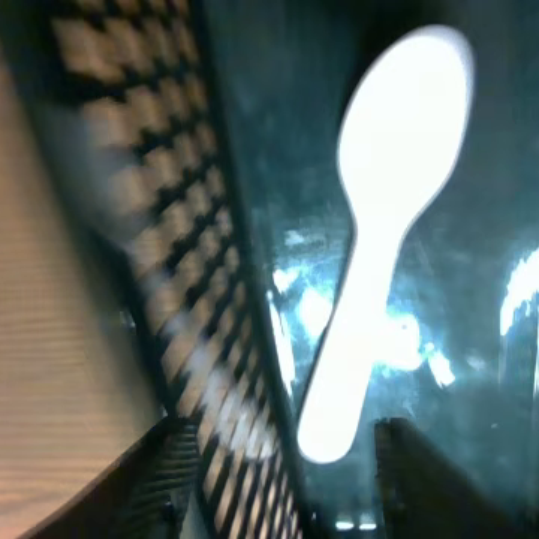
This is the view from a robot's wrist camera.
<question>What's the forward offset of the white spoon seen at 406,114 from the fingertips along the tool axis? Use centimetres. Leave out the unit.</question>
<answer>8</answer>
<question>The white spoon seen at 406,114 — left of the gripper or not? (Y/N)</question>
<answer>N</answer>
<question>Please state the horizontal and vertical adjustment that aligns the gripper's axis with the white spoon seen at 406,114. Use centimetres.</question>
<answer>4 to the right, 5 up</answer>
